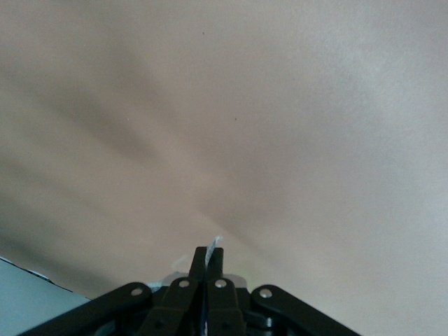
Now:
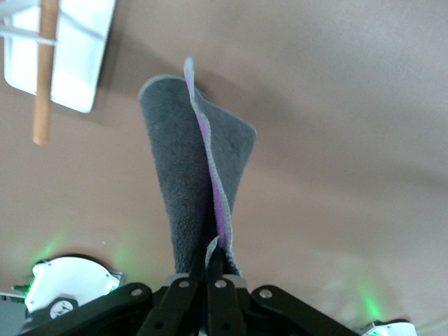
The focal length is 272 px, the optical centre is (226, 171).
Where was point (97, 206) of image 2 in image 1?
out of view
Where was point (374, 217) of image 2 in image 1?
[257, 202]
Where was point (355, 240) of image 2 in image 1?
[231, 225]
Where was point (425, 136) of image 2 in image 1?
[341, 110]
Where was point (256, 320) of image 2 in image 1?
on the gripper
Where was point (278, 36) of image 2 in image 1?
out of view
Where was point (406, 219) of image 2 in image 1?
[293, 219]
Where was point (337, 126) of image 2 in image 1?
[236, 39]
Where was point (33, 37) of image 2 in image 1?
out of view
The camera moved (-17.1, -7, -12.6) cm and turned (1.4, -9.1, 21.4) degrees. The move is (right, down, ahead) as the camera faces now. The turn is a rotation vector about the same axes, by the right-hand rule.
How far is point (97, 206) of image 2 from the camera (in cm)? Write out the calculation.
In image 1: out of view, so can't triangulate
Depth ≈ 50.9 cm
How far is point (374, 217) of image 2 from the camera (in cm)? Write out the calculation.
In image 1: (257, 202)
Lens distortion: small
Corrected for the turn = (257, 202) rotated by (-1.4, 9.1, -21.4) degrees = (312, 188)
Parallax in x = 312 − 374 = -62 px
Pixels from centre = 312 − 226 = 86 px
Depth = (focal length × move right − pixels from centre × move ahead) ÷ parallax = (272 × (-17.1) − 86 × (-12.6)) ÷ (-62) = (-4651.2 − (-1083.6)) ÷ (-62) = -3567.6 ÷ (-62) = 57.5 cm
